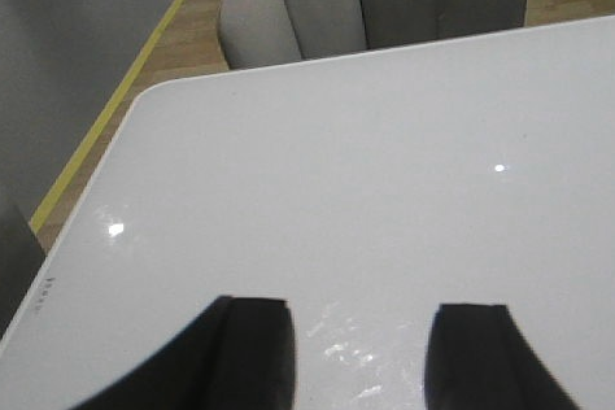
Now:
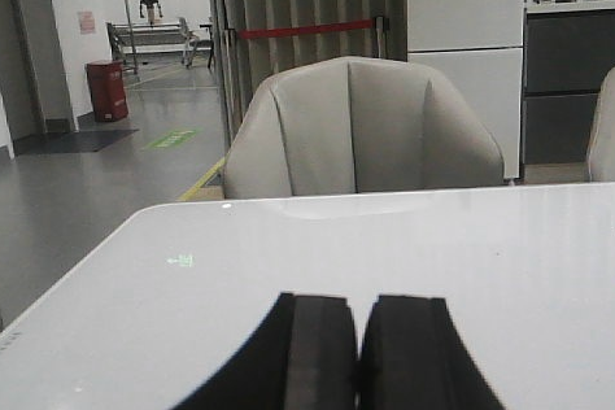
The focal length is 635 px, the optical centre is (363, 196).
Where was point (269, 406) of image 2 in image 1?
on the gripper
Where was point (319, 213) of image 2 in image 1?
[329, 84]
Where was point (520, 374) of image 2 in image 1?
[552, 306]
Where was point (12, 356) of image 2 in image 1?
[51, 306]
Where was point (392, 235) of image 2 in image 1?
[409, 113]
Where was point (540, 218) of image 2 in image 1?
[569, 76]
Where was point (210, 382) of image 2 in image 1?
on the gripper
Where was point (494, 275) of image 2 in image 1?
[522, 167]
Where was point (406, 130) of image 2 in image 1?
out of view
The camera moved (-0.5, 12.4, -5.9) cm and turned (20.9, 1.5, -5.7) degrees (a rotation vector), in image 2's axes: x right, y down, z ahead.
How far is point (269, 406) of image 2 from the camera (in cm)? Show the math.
Match in image 1: it moves with the camera, so can't triangulate
Depth by eye ~ 8.2 cm
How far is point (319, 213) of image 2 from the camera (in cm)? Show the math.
Match in image 1: (329, 84)
Lens distortion: small
Without the rotation = (329, 84) rotated by (-20.9, -1.5, 5.7) degrees = (312, 314)
Parallax in y = 314 - 213 = 101 px
Pixels from centre = 314 - 196 = 118 px
Depth = (focal length * move down - pixels from centre * move ahead) / parallax = (635 * 12.4 - 118 * (-5.9)) / 101 = (7874 - (-696.2)) / 101 = 8570.2 / 101 = 84.9 cm
